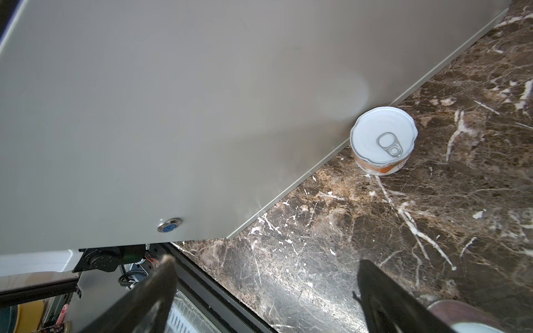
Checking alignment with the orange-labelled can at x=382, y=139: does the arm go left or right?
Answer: right
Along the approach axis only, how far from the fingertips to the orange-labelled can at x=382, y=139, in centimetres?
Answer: 16.6 centimetres
